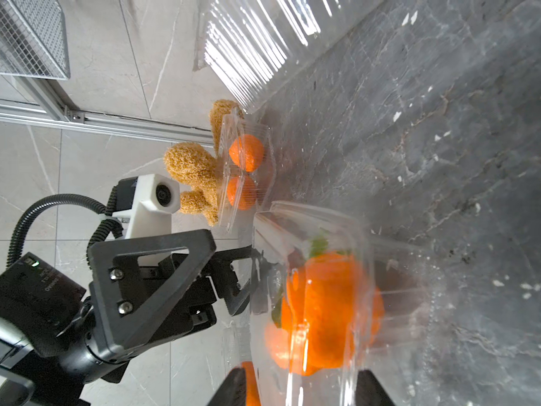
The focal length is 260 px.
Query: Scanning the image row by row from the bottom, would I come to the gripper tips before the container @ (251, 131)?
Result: yes
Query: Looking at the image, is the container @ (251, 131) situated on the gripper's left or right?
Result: left
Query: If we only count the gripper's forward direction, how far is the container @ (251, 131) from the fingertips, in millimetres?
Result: 373
